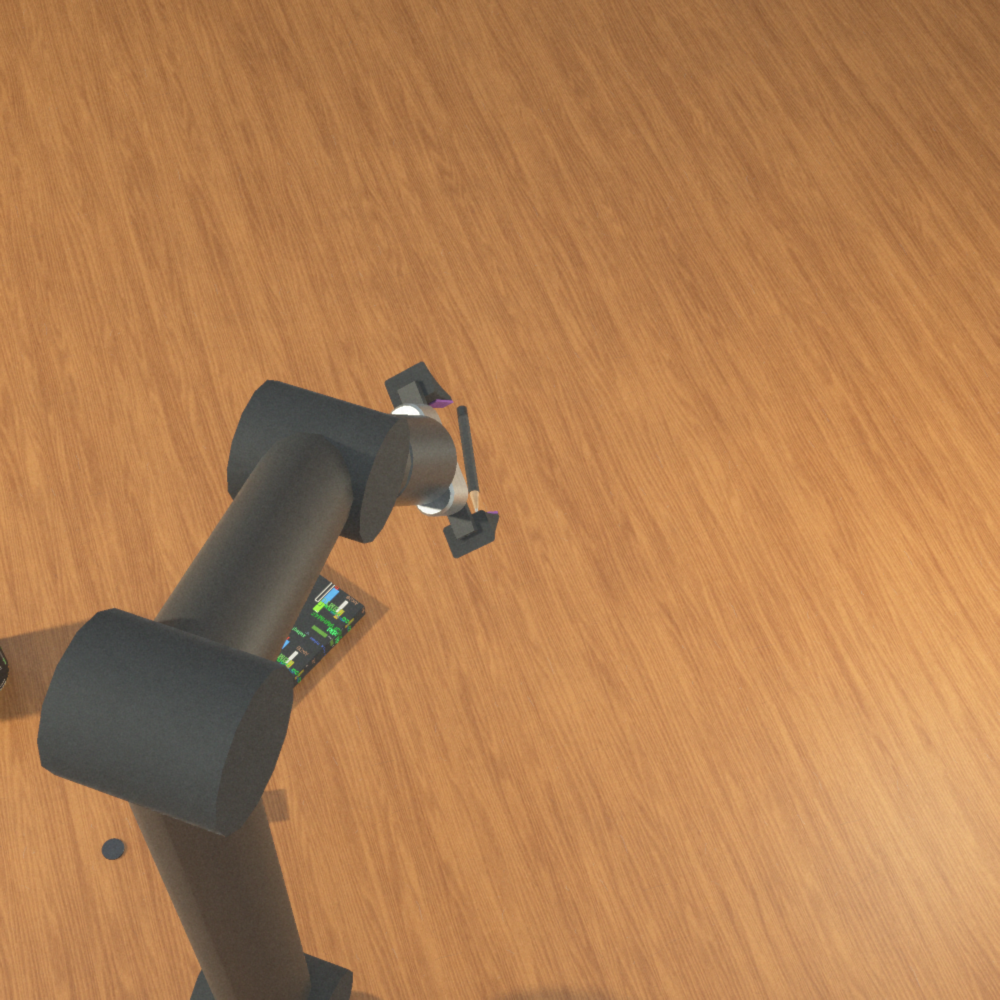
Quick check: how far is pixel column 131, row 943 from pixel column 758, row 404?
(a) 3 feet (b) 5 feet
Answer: a
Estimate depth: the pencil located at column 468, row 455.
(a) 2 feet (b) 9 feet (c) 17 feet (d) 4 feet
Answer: d
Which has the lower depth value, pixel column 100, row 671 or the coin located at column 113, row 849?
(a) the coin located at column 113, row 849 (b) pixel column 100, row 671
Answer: b
